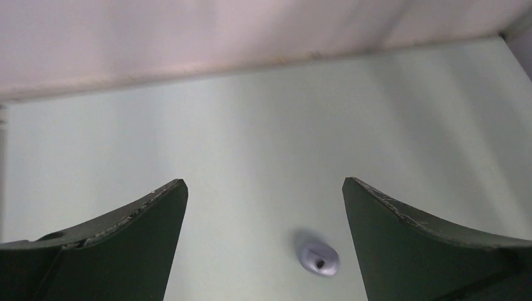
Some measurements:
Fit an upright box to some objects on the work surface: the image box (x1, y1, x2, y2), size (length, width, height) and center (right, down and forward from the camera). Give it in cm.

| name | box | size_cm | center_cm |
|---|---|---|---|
| small purple round object | [298, 241, 340, 277] | [6.3, 4.8, 1.7] | [8.5, 17.2, 42.9] |

